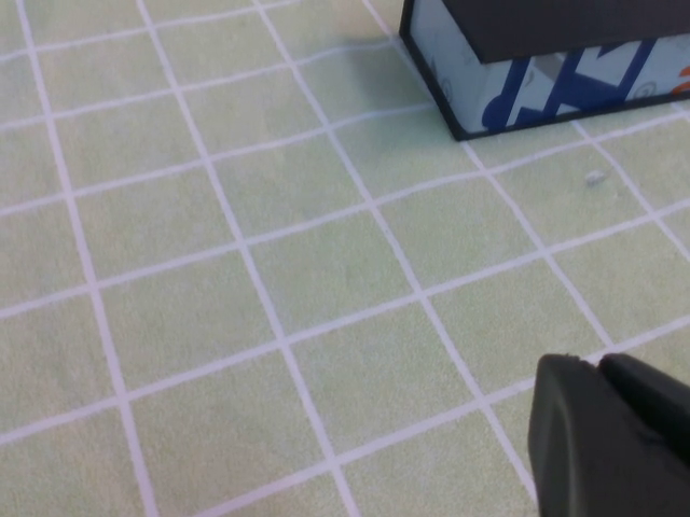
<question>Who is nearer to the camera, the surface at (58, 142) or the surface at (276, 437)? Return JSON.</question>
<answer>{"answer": "surface at (276, 437)"}</answer>
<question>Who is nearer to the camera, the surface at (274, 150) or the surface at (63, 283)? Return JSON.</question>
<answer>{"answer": "surface at (63, 283)"}</answer>
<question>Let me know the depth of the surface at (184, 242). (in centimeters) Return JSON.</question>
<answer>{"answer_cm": 22.0}</answer>
